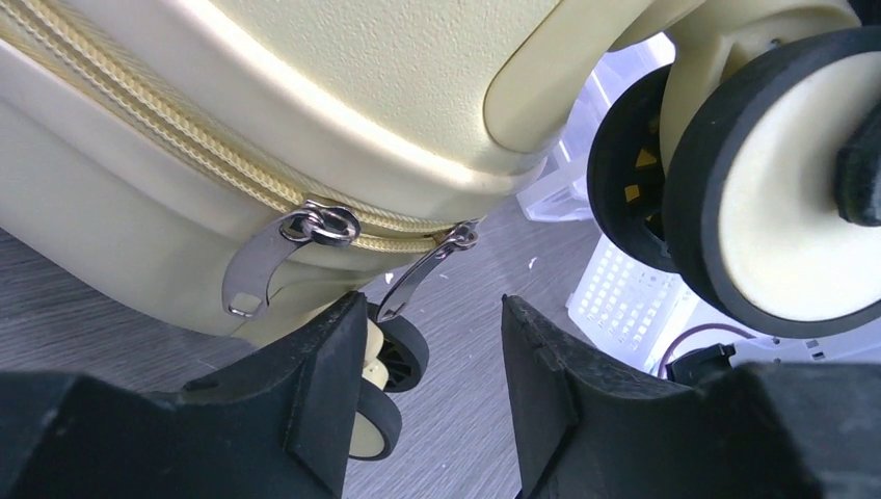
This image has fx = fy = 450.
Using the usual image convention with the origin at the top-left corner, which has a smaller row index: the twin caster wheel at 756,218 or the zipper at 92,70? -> The zipper.
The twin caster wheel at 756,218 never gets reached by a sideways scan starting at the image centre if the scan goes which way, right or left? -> Left.
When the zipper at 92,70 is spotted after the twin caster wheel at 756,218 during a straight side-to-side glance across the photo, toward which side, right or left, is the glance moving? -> Left.
